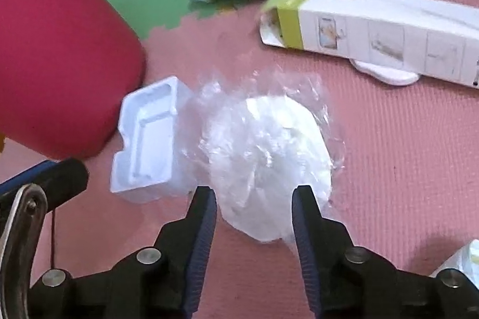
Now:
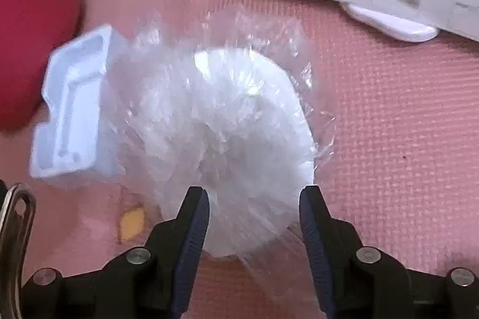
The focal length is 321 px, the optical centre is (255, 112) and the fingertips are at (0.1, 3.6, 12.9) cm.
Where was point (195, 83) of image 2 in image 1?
[248, 120]
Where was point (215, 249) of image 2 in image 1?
[264, 234]
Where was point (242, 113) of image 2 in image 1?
[281, 139]
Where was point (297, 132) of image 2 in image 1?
[319, 152]
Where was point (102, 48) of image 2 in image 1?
[171, 94]
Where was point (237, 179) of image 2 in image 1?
[279, 182]
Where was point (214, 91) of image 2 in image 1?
[261, 125]
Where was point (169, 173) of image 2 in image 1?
[232, 181]
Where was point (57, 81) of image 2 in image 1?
[130, 119]
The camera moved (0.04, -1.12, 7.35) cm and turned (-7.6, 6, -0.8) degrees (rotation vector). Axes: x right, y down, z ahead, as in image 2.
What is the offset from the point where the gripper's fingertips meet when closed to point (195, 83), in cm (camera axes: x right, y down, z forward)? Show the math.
In image 1: (248, 120)
Lens distortion: small
With the camera's turn undone = (248, 120) rotated by (7.6, -6, 0.8) degrees = (214, 77)
Shift in x = 214 − 195 = 19 px
Pixels from centre = 214 − 255 = -41 px
Depth = (focal length × move right − pixels from centre × move ahead) / shift = (321 × 0.04 − (-41) × 7.35) / 19 = (12.84 − (-301.35)) / 19 = 314.19 / 19 = 16.5 cm
Right of the camera = (x − centre x) × depth / focal length = (195 − 255) × 16.5 / 321 = -3.1 cm
Down from the camera = (y − centre y) × depth / focal length = (83 − 112) × 16.5 / 321 = -1.5 cm
Offset = (right, down, depth) − fingertips = (-3.1, -1.5, 16.5) − (0.1, 3.6, 12.9) = (-3.2, -5.1, 3.6) cm
Between the fingers? no
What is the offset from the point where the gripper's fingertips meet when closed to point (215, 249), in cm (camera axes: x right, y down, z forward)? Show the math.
In image 1: (264, 234)
Lens distortion: noticeable, but triangulation still works here
With the camera's turn undone = (264, 234) rotated by (7.6, -6, 0.8) degrees = (229, 187)
Shift in y = 187 − 249 = -62 px
Pixels from centre = 187 − 112 = 75 px
Depth = (focal length × move down − pixels from centre × move ahead) / shift = (321 × (-1.12) − 75 × 7.35) / (-62) = (-359.52 − 551.25) / (-62) = -910.77 / (-62) = 14.7 cm
Right of the camera ≈ -2.0 cm
Down from the camera ≈ 6.7 cm
Offset = (right, down, depth) − fingertips = (-2.0, 6.7, 14.7) − (0.1, 3.6, 12.9) = (-2.1, 3.1, 1.8) cm
Between the fingers? no
